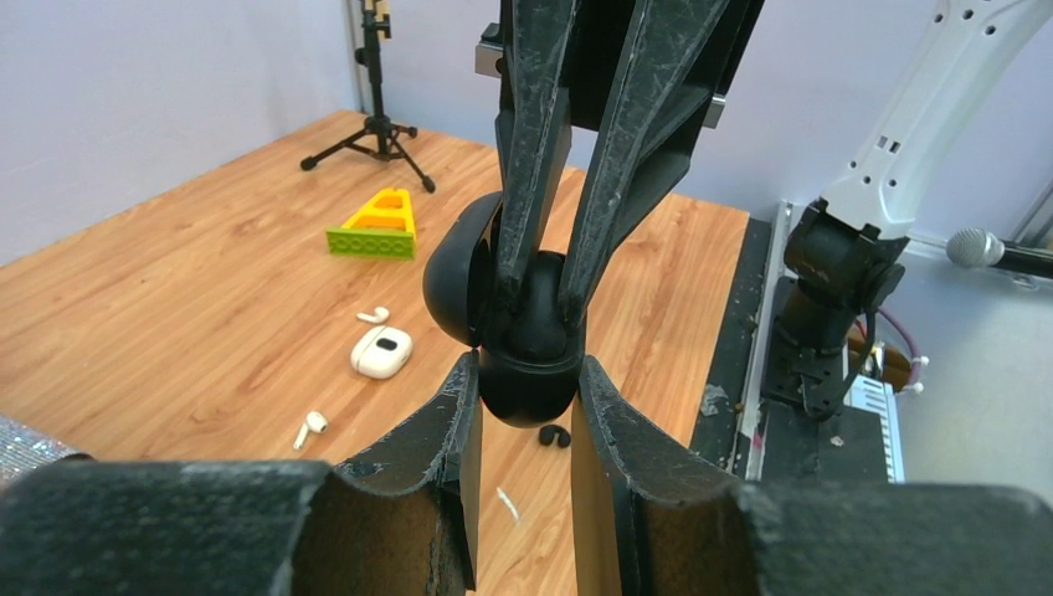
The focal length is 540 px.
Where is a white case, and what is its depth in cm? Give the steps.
Position in the image: (381, 353)
Endpoints: (365, 376), (398, 329)
Size in pixels = sqrt((398 - 365)^2 + (376 - 329)^2) = 57 px
True size: about 5.1 cm
Depth = focal length * true size / size in pixels = 540 * 5.1 / 57 = 48.3 cm
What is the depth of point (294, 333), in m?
0.510
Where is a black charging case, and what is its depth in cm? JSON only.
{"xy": [528, 368], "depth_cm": 11.3}
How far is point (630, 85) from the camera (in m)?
0.110
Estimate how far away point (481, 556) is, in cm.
36.1
